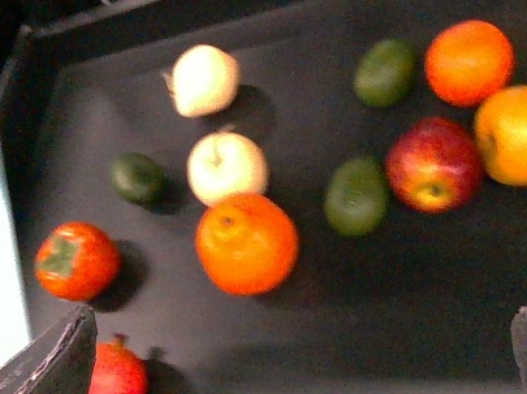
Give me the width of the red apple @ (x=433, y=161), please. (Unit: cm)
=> My estimate is 7.6 cm.
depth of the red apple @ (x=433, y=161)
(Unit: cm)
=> It's about 44.0 cm away.
